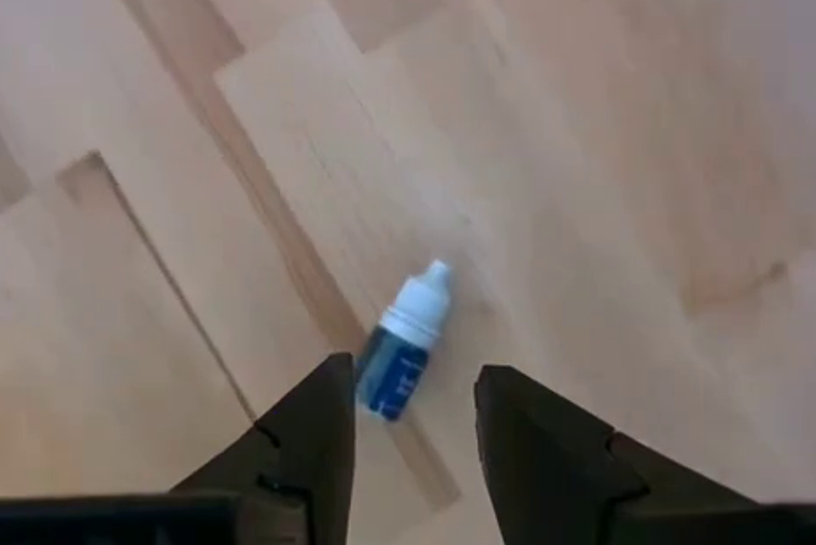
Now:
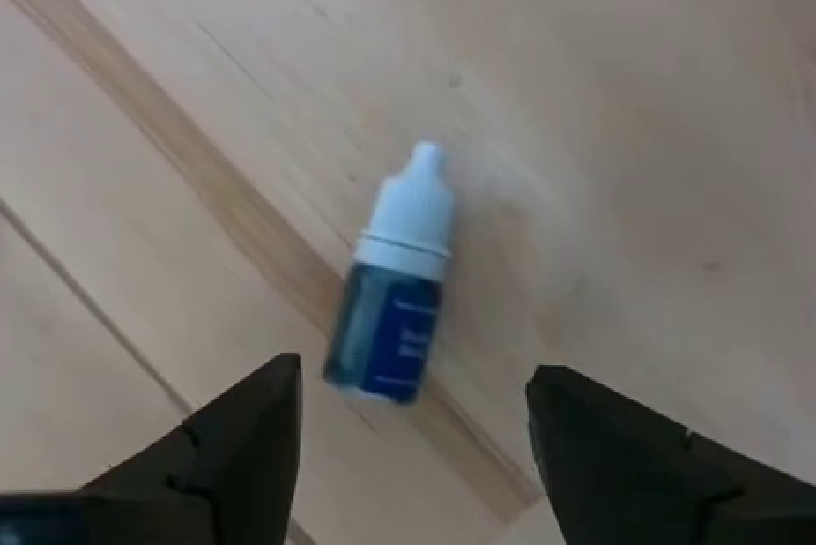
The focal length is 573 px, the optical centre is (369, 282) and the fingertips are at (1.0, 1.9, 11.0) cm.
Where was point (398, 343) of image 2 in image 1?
[397, 385]
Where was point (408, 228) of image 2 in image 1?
[418, 314]
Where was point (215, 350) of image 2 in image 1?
[268, 357]
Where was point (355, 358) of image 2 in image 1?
[368, 389]
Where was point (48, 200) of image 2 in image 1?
[173, 229]
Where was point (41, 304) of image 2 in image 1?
[151, 299]
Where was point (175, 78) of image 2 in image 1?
[280, 168]
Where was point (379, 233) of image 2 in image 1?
[399, 312]
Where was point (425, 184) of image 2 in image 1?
[435, 289]
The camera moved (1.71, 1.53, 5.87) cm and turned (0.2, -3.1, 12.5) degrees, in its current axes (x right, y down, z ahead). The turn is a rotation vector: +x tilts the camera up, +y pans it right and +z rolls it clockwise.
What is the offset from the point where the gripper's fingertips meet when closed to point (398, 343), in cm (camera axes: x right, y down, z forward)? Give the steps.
Same point in image 1: (397, 385)
Lens distortion: small
Without the rotation = (397, 385) rotated by (-0.2, 3.1, -12.5) degrees = (450, 376)
Shift in x = 450 - 398 = 52 px
Pixels from centre = 450 - 369 = 81 px
Depth = (focal length · move right - pixels from centre · move ahead) / shift = (573 · 1.71 - 81 · 5.87) / 52 = (979.83 - 475.47) / 52 = 504.36 / 52 = 9.7 cm
Right of the camera = (x - centre x) · depth / focal length = (398 - 369) · 9.7 / 573 = 0.5 cm
Down from the camera = (y - centre y) · depth / focal length = (343 - 282) · 9.7 / 573 = 1.0 cm
From the fingertips = (right, down, depth) - fingertips = (0.5, 1.0, 9.7) - (1.0, 1.9, 11.0) = (-0.5, -0.9, -1.3) cm
Between the fingers? maybe
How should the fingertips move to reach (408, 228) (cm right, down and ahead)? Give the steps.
Same point in image 1: (418, 314)
Lens distortion: small
Without the rotation = (418, 314) rotated by (-0.2, 3.1, -12.5) degrees = (455, 301)
Shift in y = 301 - 228 = 73 px
Pixels from centre = 301 - 282 = 19 px
Depth = (focal length · move down - pixels from centre · move ahead) / shift = (573 · 1.53 - 19 · 5.87) / 73 = (876.69 - 111.53) / 73 = 765.16 / 73 = 10.5 cm
Right of the camera = (x - centre x) · depth / focal length = (408 - 369) · 10.5 / 573 = 0.7 cm
Down from the camera = (y - centre y) · depth / focal length = (228 - 282) · 10.5 / 573 = -1.0 cm
From the fingertips = (right, down, depth) - fingertips = (0.7, -1.0, 10.5) - (1.0, 1.9, 11.0) = (-0.3, -2.9, -0.5) cm
Between the fingers? no
